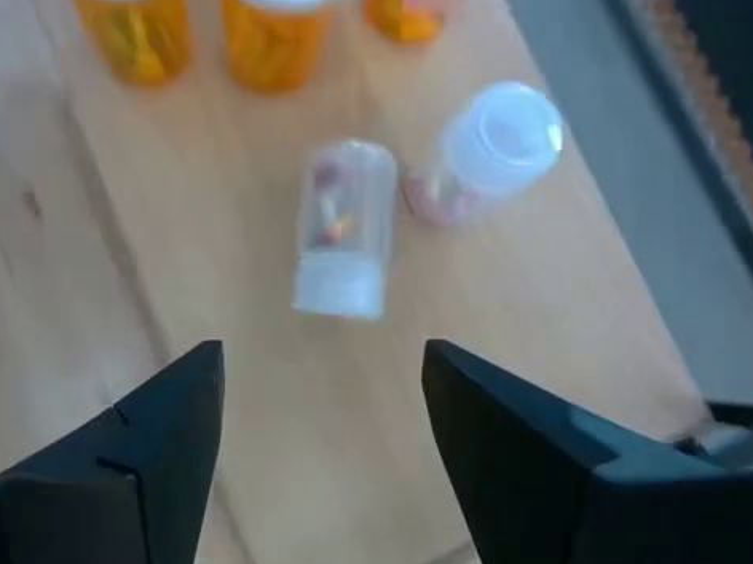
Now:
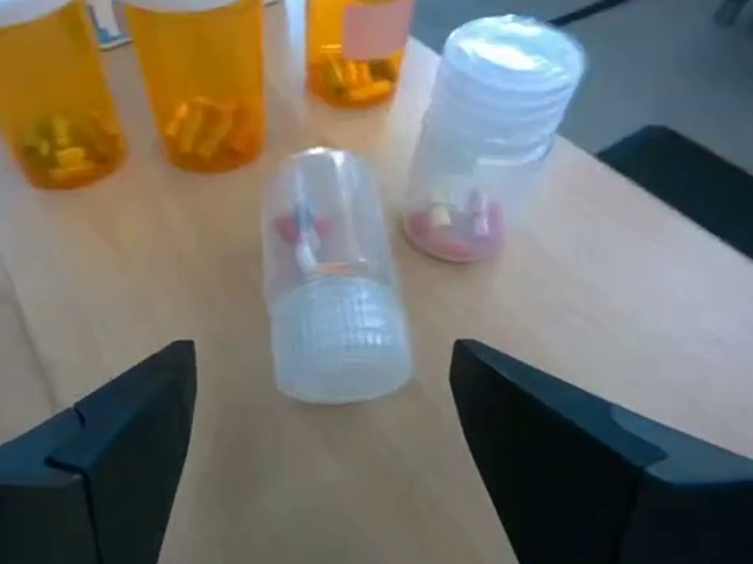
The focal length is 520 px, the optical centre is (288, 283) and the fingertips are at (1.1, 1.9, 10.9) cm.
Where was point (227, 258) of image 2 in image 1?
[271, 184]
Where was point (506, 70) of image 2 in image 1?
[504, 146]
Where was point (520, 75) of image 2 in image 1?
[512, 153]
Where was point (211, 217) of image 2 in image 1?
[260, 140]
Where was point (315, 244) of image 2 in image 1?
[340, 219]
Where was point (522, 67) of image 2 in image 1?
[516, 146]
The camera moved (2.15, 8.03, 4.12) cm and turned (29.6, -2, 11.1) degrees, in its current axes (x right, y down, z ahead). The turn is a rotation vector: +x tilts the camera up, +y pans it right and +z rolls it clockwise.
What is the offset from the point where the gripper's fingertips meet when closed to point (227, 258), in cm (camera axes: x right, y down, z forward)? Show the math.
Match in image 1: (271, 184)
Lens distortion: small
Corrected for the turn = (271, 184) rotated by (-29.6, 2, -11.1) degrees = (297, 462)
Disparity in y = 462 - 258 = 204 px
Pixels from centre = 462 - 283 = 179 px
Depth = (focal length × move down - pixels from centre × move ahead) / disparity = (520 × 8.03 - 179 × 4.12) / 204 = (4175.6 - 737.48) / 204 = 3438.12 / 204 = 16.9 cm
Right of the camera = (x - centre x) × depth / focal length = (227 - 288) × 16.9 / 520 = -2.0 cm
Down from the camera = (y - centre y) × depth / focal length = (258 - 283) × 16.9 / 520 = -0.8 cm
From the fingertips = (right, down, depth) - fingertips = (-2.0, -0.8, 16.9) - (1.1, 1.9, 10.9) = (-3.1, -2.7, 6.0) cm
Between the fingers? no
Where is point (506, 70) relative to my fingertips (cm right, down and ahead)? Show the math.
Match in image 1: (504, 146)
Lens distortion: small
Corrected for the turn = (504, 146) rotated by (-29.6, 2, -11.1) degrees = (517, 378)
Disparity in y = 378 - 70 = 308 px
Pixels from centre = 378 - 283 = 95 px
Depth = (focal length × move down - pixels from centre × move ahead) / disparity = (520 × 8.03 - 95 × 4.12) / 308 = (4175.6 - 391.4) / 308 = 3784.2 / 308 = 12.3 cm
Right of the camera = (x - centre x) × depth / focal length = (506 - 288) × 12.3 / 520 = 5.2 cm
Down from the camera = (y - centre y) × depth / focal length = (70 - 283) × 12.3 / 520 = -5.0 cm
From the fingertips = (right, down, depth) - fingertips = (5.2, -5.0, 12.3) - (1.1, 1.9, 10.9) = (4.1, -6.9, 1.4) cm
Between the fingers? no
